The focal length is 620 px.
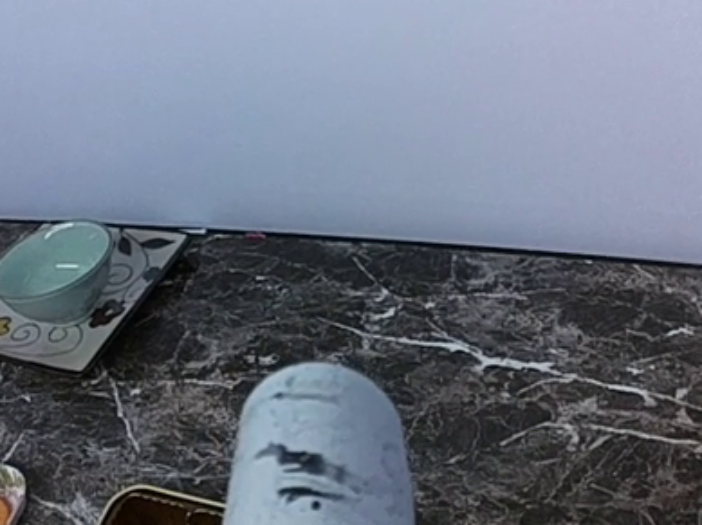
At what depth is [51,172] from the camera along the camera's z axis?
0.686 metres

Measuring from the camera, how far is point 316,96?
56.4 cm

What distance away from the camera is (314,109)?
0.571m

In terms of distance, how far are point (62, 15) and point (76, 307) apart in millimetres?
312

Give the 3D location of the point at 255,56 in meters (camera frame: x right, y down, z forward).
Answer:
(-0.088, -0.192, 0.551)

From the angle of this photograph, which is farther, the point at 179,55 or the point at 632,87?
the point at 179,55

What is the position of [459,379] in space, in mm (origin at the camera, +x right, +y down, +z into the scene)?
(81, 87, 453)

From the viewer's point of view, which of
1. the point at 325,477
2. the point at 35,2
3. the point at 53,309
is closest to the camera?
the point at 325,477

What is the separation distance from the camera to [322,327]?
0.510 metres

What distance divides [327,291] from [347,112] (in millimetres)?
167

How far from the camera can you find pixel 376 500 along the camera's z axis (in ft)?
0.249

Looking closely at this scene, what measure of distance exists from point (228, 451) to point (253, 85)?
34.1 cm

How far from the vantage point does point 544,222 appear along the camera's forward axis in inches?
23.03

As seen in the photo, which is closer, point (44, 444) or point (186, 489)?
point (186, 489)

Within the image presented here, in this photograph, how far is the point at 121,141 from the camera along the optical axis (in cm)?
63.9

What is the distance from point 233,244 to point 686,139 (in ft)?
1.487

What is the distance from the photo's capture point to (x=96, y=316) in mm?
523

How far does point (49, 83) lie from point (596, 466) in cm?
64.6

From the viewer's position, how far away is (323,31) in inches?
20.68

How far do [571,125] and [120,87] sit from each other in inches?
17.67

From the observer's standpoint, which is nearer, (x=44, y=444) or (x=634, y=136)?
(x=44, y=444)

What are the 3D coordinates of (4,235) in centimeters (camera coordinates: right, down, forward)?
(-42.9, -3.6, 68.5)

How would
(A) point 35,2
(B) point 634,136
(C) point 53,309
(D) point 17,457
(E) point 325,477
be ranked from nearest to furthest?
(E) point 325,477
(D) point 17,457
(C) point 53,309
(B) point 634,136
(A) point 35,2
